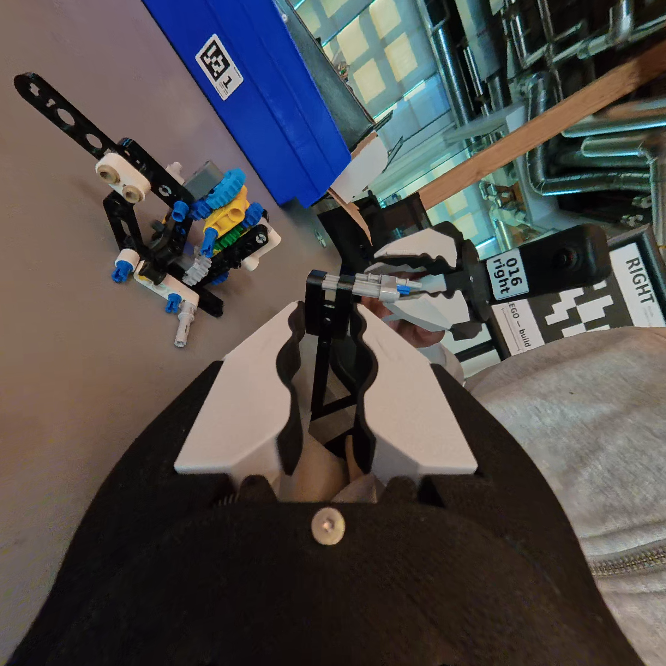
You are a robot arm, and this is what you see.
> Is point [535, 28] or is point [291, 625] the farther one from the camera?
point [535, 28]
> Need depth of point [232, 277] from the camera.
200 millimeters
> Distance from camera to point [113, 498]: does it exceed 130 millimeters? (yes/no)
no
